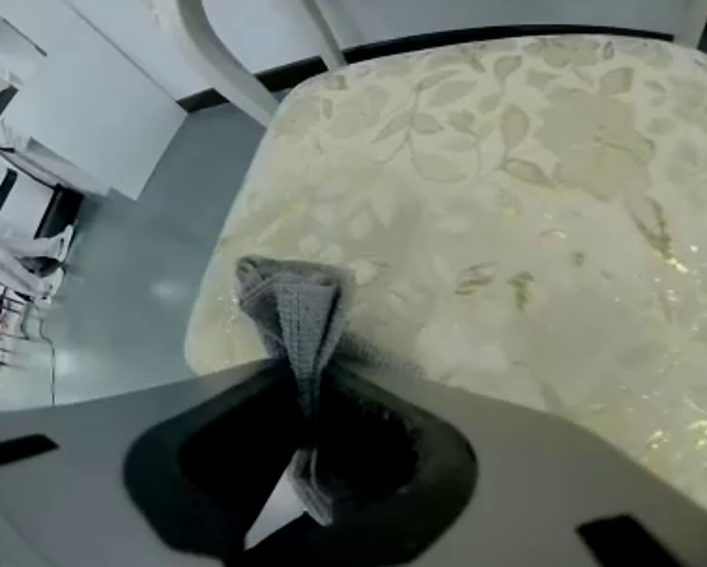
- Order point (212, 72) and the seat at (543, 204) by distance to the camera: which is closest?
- The seat at (543, 204)
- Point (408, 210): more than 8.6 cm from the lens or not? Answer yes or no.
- Yes
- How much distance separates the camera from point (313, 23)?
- Around 52.5 cm
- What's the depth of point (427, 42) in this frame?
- Around 59.6 cm
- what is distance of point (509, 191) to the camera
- Around 10.7 cm
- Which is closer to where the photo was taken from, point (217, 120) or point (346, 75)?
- Point (346, 75)
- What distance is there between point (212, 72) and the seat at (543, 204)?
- Around 53.7 cm
